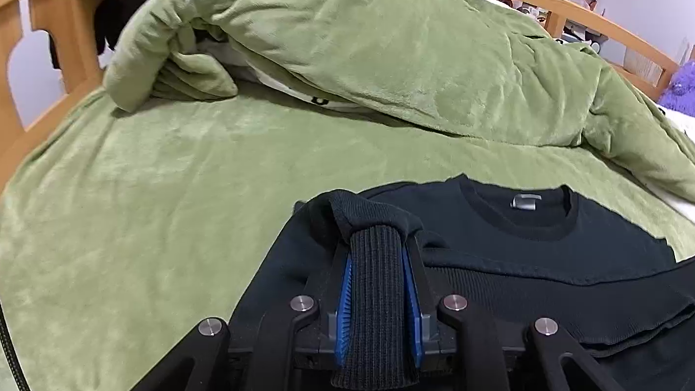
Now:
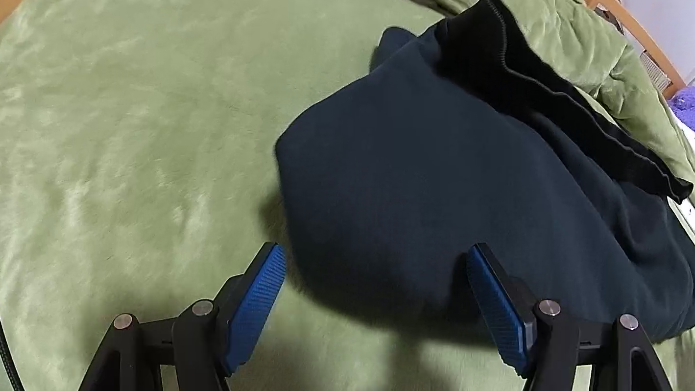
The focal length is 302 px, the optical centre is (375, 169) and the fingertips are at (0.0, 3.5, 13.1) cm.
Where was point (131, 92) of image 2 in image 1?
[106, 314]
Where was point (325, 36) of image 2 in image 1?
[245, 221]
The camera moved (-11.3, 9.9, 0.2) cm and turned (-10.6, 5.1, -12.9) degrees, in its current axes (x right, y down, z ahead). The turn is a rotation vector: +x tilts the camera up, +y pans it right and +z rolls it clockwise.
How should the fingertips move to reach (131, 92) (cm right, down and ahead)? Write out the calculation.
Match in image 1: (106, 314)
Lens distortion: too large to triangulate
Depth: about 15.8 cm
Right of the camera: about -17.4 cm
Down from the camera: about -5.4 cm
Offset = (right, down, depth) - fingertips = (-17.4, -5.4, 15.8) - (0.0, 3.5, 13.1) = (-17.4, -8.9, 2.7) cm
Between the fingers? no
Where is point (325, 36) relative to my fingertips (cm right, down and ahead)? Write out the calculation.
Match in image 1: (245, 221)
Lens distortion: too large to triangulate
Depth: about 27.1 cm
Right of the camera: about -4.8 cm
Down from the camera: about -12.9 cm
Offset = (right, down, depth) - fingertips = (-4.8, -12.9, 27.1) - (0.0, 3.5, 13.1) = (-4.8, -16.4, 14.0) cm
Between the fingers? no
